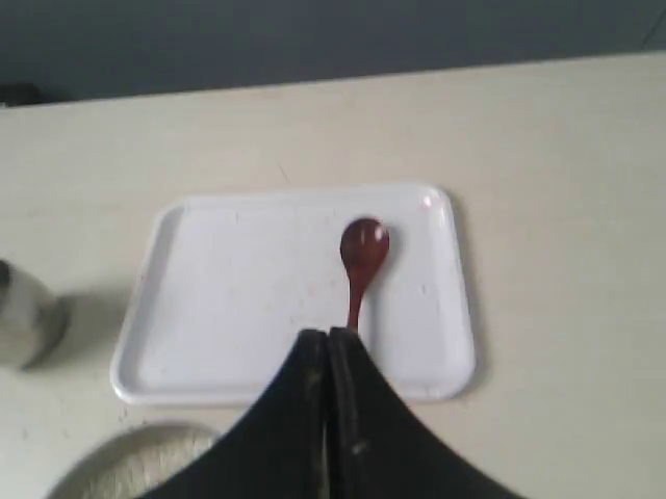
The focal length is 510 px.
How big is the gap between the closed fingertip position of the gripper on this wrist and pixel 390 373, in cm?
25.5

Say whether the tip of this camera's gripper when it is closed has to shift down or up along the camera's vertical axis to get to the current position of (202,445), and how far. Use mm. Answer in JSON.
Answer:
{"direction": "down", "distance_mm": 95}

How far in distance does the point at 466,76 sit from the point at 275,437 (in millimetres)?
545

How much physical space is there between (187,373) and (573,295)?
29.2 cm

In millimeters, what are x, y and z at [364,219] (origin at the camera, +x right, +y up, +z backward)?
(28, 7, -425)

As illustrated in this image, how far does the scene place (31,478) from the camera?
0.350 meters

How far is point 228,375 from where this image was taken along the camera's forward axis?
1.233 feet

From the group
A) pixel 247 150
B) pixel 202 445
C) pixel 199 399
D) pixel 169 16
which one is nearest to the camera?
pixel 202 445

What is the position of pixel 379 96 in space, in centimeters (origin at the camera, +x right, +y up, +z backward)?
(5.2, 14.4, -55.8)

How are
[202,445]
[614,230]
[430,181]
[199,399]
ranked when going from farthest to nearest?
[430,181], [614,230], [199,399], [202,445]

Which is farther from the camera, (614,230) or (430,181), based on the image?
(430,181)

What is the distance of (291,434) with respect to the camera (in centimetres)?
7.4

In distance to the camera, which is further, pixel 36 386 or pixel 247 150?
pixel 247 150

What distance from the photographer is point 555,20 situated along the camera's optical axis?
2.364ft

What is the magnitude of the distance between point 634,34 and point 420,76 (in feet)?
1.280

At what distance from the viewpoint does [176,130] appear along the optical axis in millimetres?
567

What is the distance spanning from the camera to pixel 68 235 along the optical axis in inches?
19.24

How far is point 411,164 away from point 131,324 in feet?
0.927

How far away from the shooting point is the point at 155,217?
0.488 metres

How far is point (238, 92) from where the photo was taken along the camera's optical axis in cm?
59.5

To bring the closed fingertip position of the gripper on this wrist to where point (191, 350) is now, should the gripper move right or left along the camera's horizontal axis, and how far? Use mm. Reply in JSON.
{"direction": "left", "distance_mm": 106}

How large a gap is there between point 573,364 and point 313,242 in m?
0.216

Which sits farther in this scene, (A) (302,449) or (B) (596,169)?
(B) (596,169)

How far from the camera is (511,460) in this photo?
12.62 inches

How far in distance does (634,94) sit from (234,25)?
0.502m

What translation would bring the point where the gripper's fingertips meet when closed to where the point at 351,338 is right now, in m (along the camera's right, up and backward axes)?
(0.005, 0.009, 0.011)

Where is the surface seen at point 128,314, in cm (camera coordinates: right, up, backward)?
(-16.1, -6.8, -41.0)
